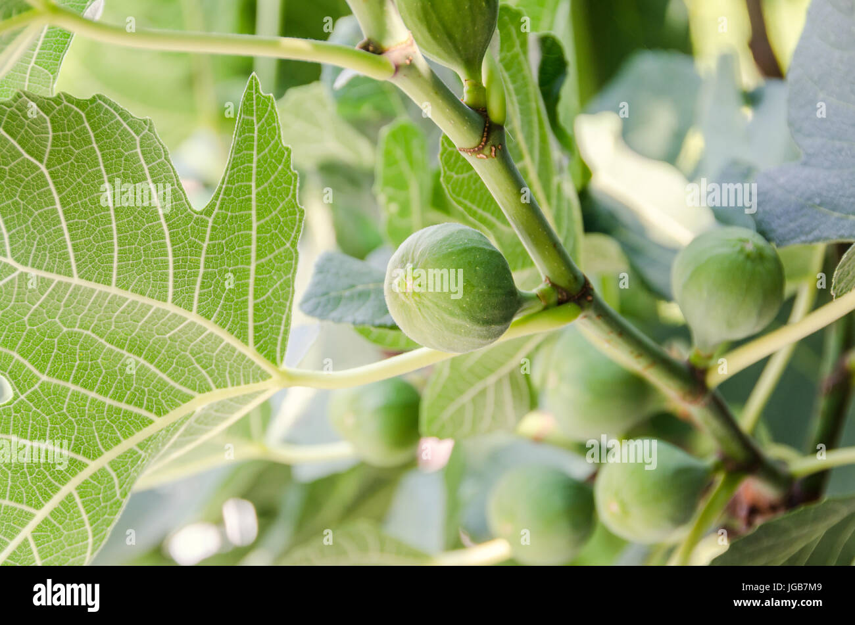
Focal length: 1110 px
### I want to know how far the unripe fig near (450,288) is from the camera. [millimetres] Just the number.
307

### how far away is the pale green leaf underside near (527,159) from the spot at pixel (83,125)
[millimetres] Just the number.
147

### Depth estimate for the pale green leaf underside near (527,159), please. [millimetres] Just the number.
384

